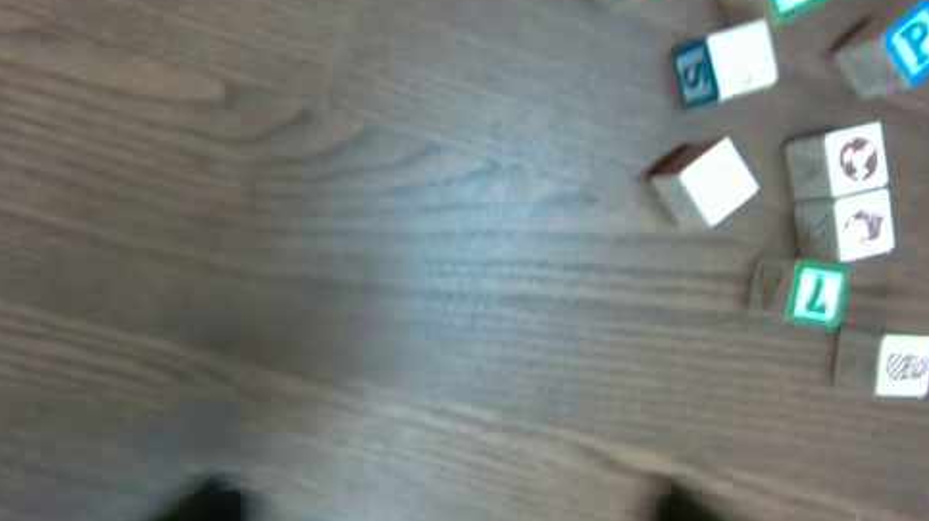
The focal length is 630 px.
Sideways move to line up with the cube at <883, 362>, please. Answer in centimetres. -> Roughly 23.0 centimetres right for the cube at <883, 362>.
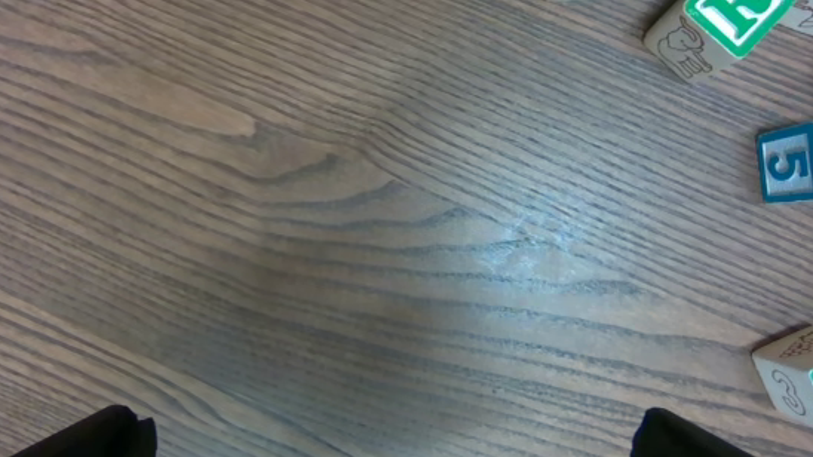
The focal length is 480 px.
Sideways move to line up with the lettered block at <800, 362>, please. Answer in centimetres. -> Roughly 17.1 centimetres right for the lettered block at <800, 362>.
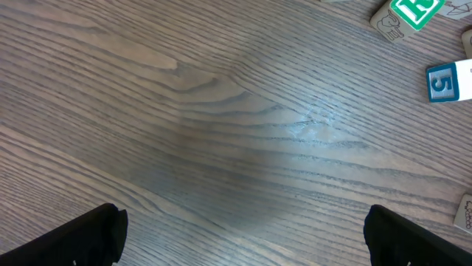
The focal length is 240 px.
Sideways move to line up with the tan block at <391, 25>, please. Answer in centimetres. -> Roughly 12.5 centimetres right for the tan block at <391, 25>.
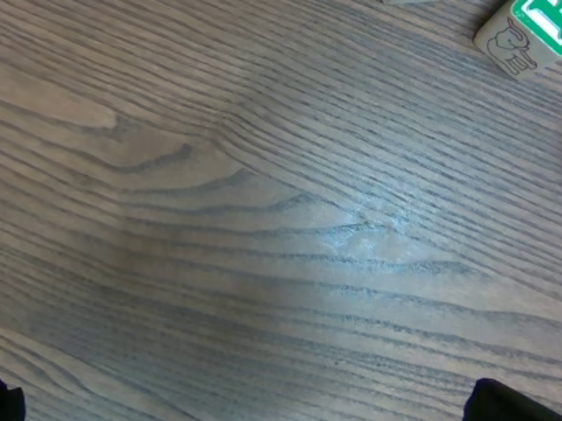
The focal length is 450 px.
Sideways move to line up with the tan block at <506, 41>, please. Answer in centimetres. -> Roughly 12.2 centimetres right for the tan block at <506, 41>.
